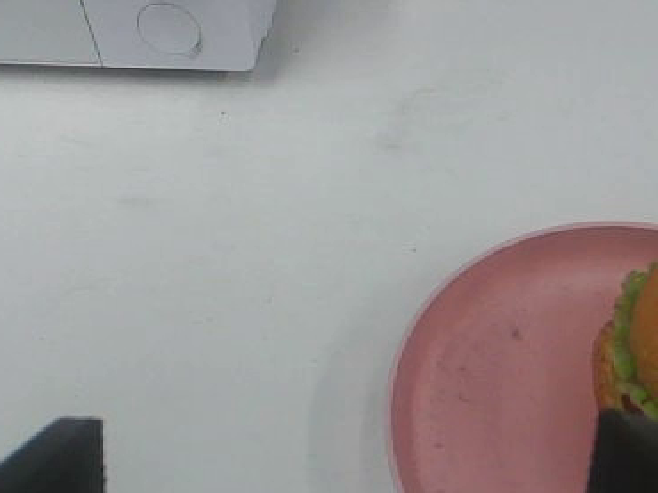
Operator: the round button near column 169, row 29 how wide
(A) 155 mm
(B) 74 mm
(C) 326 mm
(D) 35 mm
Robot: (D)
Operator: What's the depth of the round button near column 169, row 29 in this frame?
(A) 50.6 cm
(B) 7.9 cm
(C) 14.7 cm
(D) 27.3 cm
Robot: (A)
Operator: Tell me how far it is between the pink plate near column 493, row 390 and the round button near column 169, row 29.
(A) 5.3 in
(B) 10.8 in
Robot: (B)
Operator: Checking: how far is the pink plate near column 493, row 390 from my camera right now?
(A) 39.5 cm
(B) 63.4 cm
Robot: (A)
